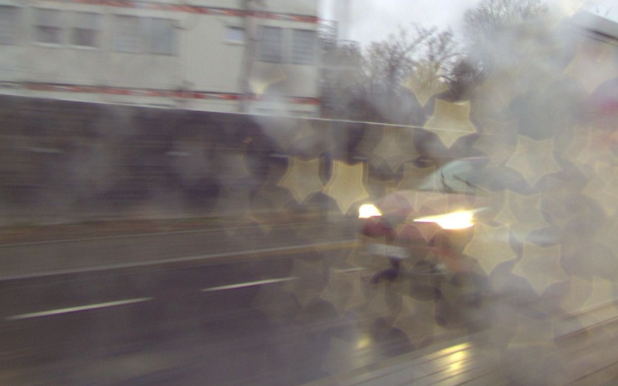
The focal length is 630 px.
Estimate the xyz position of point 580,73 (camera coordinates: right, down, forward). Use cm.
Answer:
(151, -64, 348)

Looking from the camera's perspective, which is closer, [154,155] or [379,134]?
[154,155]

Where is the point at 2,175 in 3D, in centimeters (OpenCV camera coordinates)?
(-488, -27, 992)

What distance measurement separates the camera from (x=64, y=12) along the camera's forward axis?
19848 mm

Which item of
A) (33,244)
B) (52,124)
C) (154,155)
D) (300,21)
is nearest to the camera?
(33,244)

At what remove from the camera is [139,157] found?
11.5m

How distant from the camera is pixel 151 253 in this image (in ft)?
28.2

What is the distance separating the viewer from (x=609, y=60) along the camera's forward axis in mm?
34987

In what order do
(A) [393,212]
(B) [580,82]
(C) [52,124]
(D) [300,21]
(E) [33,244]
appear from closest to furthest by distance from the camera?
(B) [580,82] → (A) [393,212] → (E) [33,244] → (C) [52,124] → (D) [300,21]

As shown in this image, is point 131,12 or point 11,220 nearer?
point 11,220

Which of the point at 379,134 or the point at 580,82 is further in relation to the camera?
the point at 379,134

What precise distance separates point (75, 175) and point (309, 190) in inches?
208

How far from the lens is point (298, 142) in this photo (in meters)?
13.9

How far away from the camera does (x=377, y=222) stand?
7.33m

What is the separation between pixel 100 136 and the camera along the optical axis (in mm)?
10947

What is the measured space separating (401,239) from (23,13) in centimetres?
1713

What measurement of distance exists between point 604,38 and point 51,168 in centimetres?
3460

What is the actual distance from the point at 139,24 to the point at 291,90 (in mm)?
5562

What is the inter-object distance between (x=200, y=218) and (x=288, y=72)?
10.9 meters

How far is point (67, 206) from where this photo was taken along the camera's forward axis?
1063cm

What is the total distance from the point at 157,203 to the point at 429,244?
650 cm

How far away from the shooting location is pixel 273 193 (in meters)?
13.5

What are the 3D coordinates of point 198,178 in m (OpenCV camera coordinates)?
(-2.17, -0.28, 12.31)
